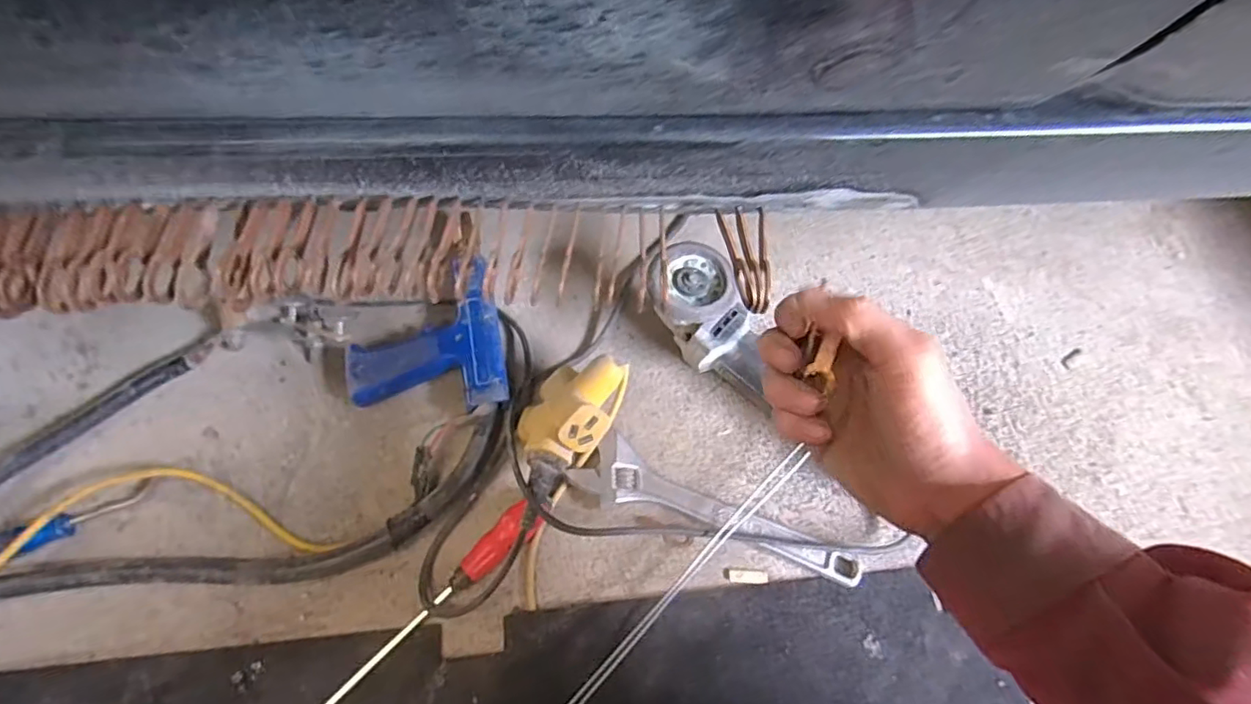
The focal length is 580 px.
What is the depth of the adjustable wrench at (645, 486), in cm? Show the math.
Edge pixels: (598, 448), (855, 586)
Actual size parallel to the image plane: about 27.4 cm
Size in pixels = sqrt((855 - 598)^2 + (586 - 448)^2) = 292 px
Distance from the camera = focal length * actual size / size in pixels = 580 * 27.4 / 292 = 54.4 cm
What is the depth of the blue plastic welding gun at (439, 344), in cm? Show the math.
Edge pixels: (344, 357), (506, 357)
Actual size parallel to the image plane: about 16.4 cm
Size in pixels = 506 - 344 = 162 px
Distance from the camera = focal length * actual size / size in pixels = 580 * 16.4 / 162 = 58.7 cm
